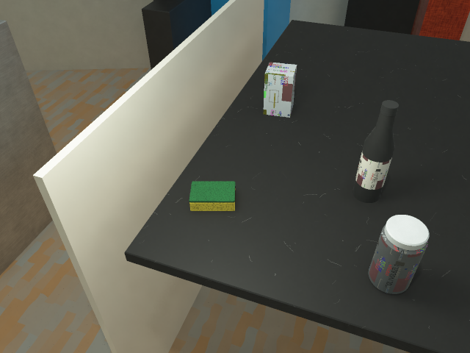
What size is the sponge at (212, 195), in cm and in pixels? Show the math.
Real size ≈ 9.6 cm
Endpoints: (189, 195), (234, 195)
Size in the image = 234 − 189 = 45 px
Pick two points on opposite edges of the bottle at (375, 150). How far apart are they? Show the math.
Real size ≈ 5.9 cm
Endpoints: (363, 147), (392, 155)
Size in the image = √((392 − 363)² + (155 − 147)²) = 30 px
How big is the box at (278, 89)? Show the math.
Real size ≈ 14.1 cm
Endpoints: (276, 115), (281, 63)
Size in the image = √((281 − 276)² + (115 − 63)²) = 52 px
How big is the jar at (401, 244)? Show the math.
Real size ≈ 14.5 cm
Endpoints: (380, 290), (414, 217)
Size in the image = √((414 − 380)² + (290 − 217)²) = 81 px
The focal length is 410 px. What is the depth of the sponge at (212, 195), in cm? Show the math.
Depth = focal length × real size / size in the image = 410 × 9.6 / 45 = 87.5 cm
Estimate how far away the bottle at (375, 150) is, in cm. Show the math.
Depth = focal length × real size / size in the image = 410 × 5.9 / 30 = 80.6 cm
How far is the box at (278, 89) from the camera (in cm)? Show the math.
Depth = focal length × real size / size in the image = 410 × 14.1 / 52 = 111.2 cm
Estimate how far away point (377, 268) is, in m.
0.712
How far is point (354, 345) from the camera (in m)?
1.585
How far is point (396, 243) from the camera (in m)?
0.651
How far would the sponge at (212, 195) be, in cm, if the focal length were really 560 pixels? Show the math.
Depth = focal length × real size / size in the image = 560 × 9.6 / 45 = 119.5 cm
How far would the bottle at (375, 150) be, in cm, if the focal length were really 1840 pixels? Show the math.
Depth = focal length × real size / size in the image = 1840 × 5.9 / 30 = 361.9 cm
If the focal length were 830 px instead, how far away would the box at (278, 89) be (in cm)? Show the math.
Depth = focal length × real size / size in the image = 830 × 14.1 / 52 = 225.1 cm
